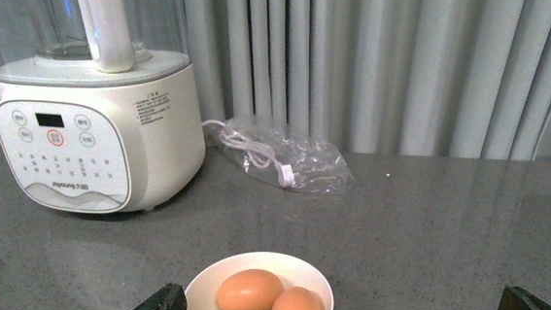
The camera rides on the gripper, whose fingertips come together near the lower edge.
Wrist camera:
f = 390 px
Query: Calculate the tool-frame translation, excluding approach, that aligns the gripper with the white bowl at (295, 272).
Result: 1.6 cm to the left; 15.2 cm down
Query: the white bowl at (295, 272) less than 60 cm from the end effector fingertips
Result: Yes
